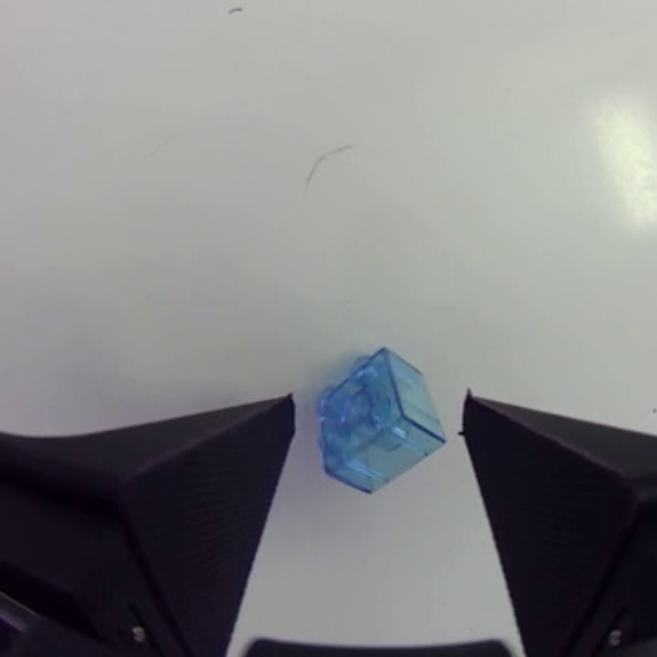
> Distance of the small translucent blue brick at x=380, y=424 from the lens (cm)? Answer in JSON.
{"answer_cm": 12.1}
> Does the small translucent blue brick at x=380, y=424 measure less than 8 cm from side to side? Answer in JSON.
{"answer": true}
